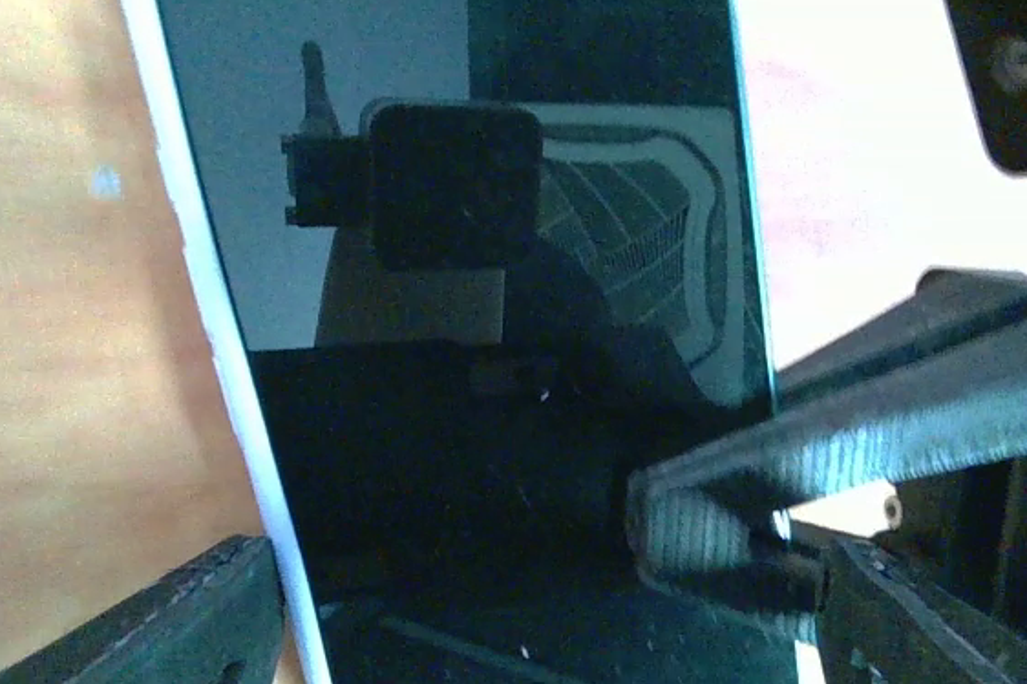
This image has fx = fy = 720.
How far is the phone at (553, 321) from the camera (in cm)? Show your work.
Physical size ≈ 7.4 cm
Edge pixels: (214, 353), (763, 302)
Apparent size = √((763 - 214)² + (353 - 302)²) = 551 px
Depth = focal length × physical size / apparent size = 720 × 7.4 / 551 = 9.7 cm
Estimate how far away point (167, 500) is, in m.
0.09
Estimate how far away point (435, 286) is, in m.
0.09
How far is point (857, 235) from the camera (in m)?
0.25
